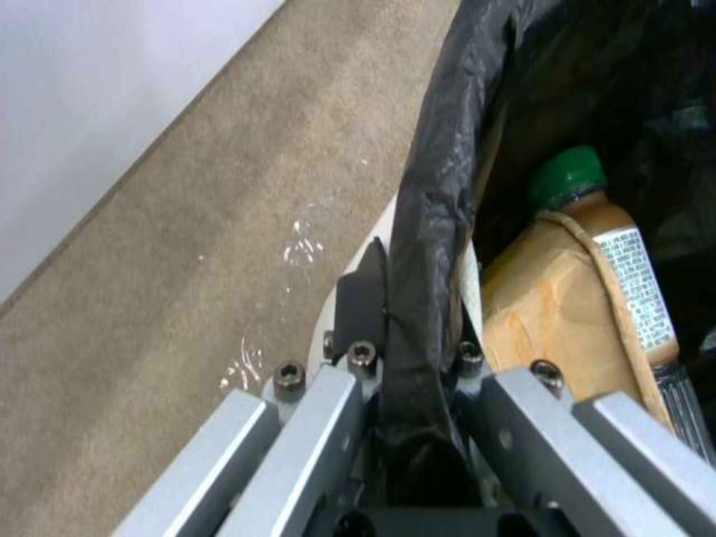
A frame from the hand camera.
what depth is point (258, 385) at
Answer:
42.6cm
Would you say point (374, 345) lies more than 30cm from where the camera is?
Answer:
no
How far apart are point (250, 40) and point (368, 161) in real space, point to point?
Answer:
24.3cm
